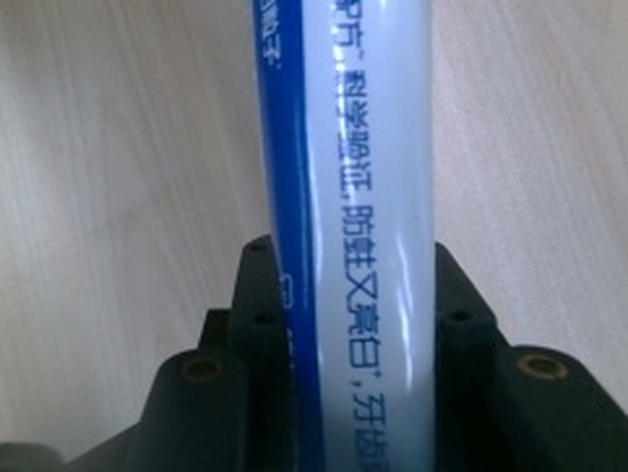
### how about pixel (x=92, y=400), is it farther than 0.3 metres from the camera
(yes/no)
no

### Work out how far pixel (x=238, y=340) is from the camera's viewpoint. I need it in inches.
3.1 inches

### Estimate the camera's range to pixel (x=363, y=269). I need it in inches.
2.9 inches

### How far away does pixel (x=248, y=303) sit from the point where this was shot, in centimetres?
8.5 centimetres

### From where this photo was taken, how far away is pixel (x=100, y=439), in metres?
0.196 metres

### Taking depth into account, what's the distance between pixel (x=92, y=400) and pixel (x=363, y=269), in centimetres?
15.8 centimetres

